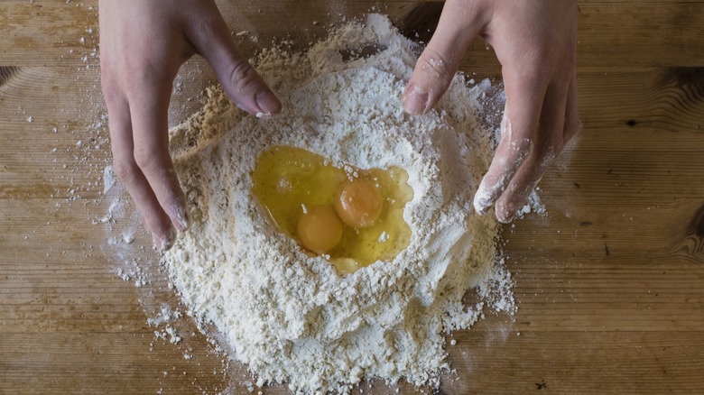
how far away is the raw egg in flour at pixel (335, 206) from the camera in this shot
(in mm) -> 435 mm.
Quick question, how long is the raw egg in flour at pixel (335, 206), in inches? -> 3.9 in.
